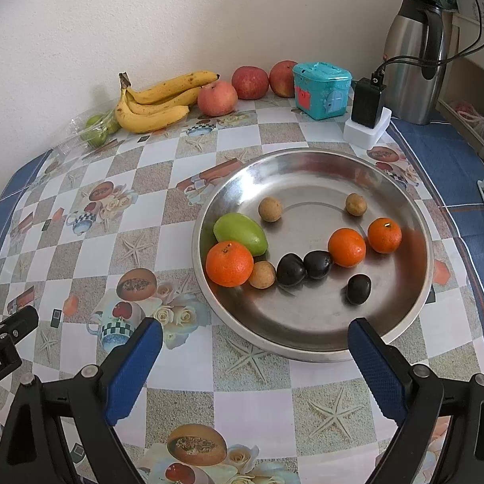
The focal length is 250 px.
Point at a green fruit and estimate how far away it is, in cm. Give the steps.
Position in the image: (241, 234)
Edge pixels: (215, 222), (267, 243)
Size in pixels = √((267 - 215)² + (243 - 222)²) = 56 px
True size ≈ 5.4 cm
Depth = focal length × true size / size in pixels = 250 × 5.4 / 56 = 24.1 cm
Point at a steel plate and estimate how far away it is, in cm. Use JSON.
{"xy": [406, 202], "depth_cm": 22.5}
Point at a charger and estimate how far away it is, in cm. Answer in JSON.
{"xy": [367, 117], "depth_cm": 28.2}
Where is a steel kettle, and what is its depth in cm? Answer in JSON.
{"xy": [408, 88], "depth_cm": 31.2}
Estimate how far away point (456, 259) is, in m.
0.21
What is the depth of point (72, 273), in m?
0.27
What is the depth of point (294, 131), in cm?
34.5
